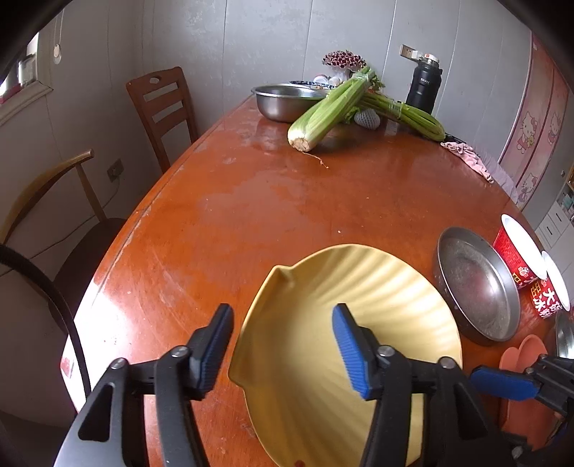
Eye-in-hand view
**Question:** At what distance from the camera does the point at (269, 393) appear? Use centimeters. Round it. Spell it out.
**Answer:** ten centimetres

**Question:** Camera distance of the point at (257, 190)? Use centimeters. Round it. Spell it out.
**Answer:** twenty-three centimetres

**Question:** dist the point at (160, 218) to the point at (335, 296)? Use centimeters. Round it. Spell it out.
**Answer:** eighteen centimetres

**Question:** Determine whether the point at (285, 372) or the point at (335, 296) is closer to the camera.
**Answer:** the point at (285, 372)

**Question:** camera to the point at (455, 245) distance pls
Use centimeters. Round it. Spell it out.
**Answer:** twenty centimetres

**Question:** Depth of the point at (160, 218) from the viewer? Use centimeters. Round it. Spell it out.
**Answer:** twenty centimetres

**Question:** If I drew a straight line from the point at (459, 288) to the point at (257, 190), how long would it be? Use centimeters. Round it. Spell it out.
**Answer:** twenty-four centimetres

